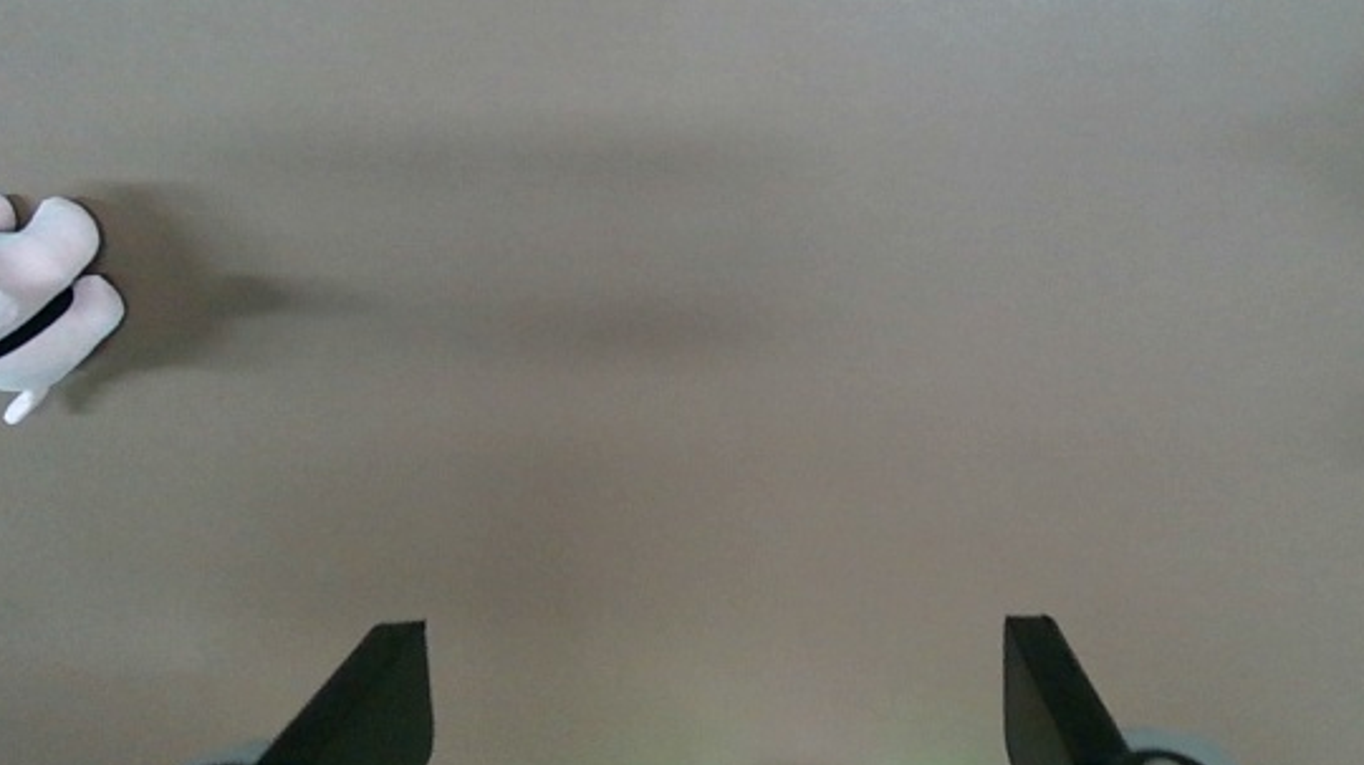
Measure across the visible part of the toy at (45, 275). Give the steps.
True size ~ 12.3 cm
Edge pixels: (45, 200), (45, 397)
Size in the image = 397 - 200 = 197 px
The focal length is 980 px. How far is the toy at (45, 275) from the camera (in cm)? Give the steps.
Distance = focal length * true size / size in the image = 980 * 12.3 / 197 = 61.2 cm
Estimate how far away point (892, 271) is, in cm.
60.1
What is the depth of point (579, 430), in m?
0.637
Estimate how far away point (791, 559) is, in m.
0.655
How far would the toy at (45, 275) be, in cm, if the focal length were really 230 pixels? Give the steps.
Distance = focal length * true size / size in the image = 230 * 12.3 / 197 = 14.4 cm
